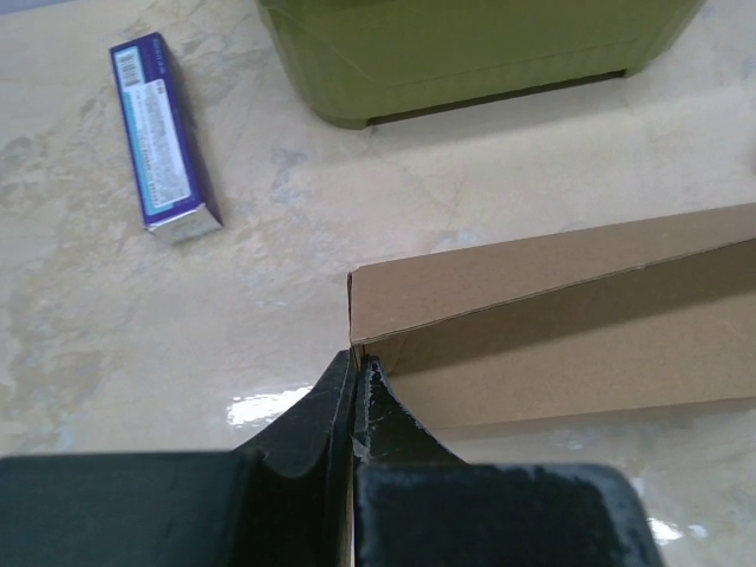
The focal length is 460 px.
Is the paper box at (631, 315) less or more of a hazard to an arm working on the left side of the view than to one on the right? Answer in JSON.
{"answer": "less"}
If the camera pans left, will the paper box at (631, 315) drift toward the middle of the frame? Answer in JSON.
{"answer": "no"}
